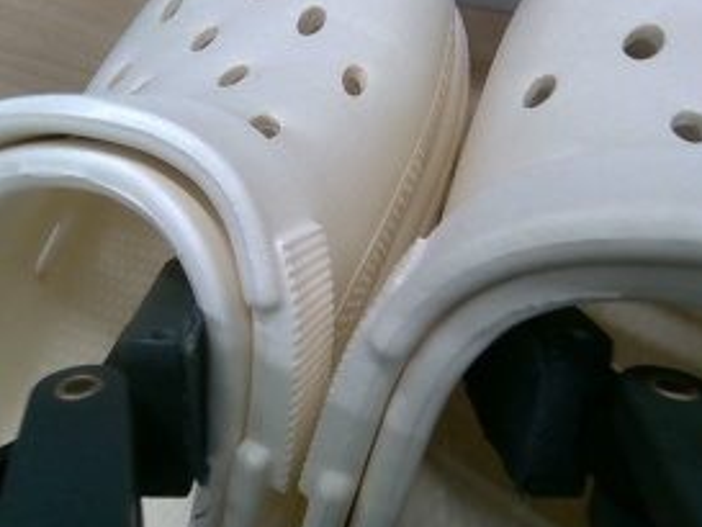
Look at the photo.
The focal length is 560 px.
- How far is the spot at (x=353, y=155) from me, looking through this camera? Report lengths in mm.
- 93 millimetres
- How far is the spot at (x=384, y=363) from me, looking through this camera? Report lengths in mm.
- 64 millimetres
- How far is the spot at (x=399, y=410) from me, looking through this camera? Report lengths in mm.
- 68 millimetres
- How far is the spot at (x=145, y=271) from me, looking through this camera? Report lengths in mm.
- 170 millimetres
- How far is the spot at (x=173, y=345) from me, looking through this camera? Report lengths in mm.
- 65 millimetres
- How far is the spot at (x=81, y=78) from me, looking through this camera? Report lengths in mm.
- 226 millimetres
